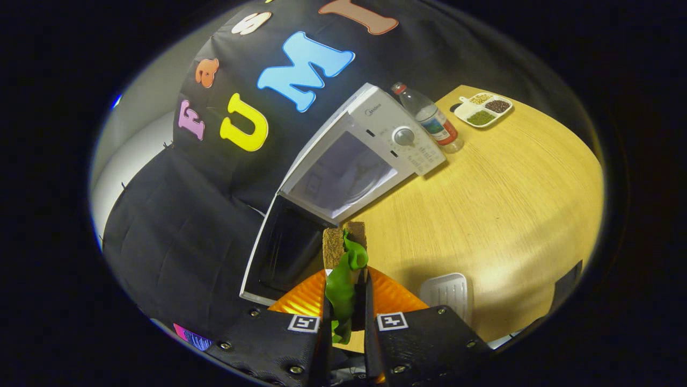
Which is nearer to us in this shot, the microwave at pixel (370, 145) or the point at (229, 93)?
Answer:
For the microwave at pixel (370, 145) versus the point at (229, 93), closer to the camera is the microwave at pixel (370, 145).
What is the distance between the camera and the point at (489, 170), in m?
Answer:
The depth at the point at (489, 170) is 0.260m.
The point at (301, 309) — depth, in m?
Answer:
The z-distance from the camera to the point at (301, 309) is 0.077m.
What's the distance to the point at (232, 212) from the camera position, in m?
Answer:
The range from the camera to the point at (232, 212) is 0.989m.
How far from the point at (302, 169) is the microwave at pixel (370, 145), in m?
Answer:
The estimated distance from the point at (302, 169) to the microwave at pixel (370, 145) is 0.162m.
camera to the point at (399, 192) distance pls
(Unit: m)
Answer:
Along the camera's viewing axis, the point at (399, 192) is 0.459m out.
Depth check: is the point at (302, 169) in front of the point at (228, 91) from the camera's point of view? Answer yes or no.
Answer:
Yes
What's the length of the vector from the point at (489, 170) to the point at (301, 309), in m?
Answer:
Going straight from the point at (489, 170) to the point at (301, 309) covers 0.379m.
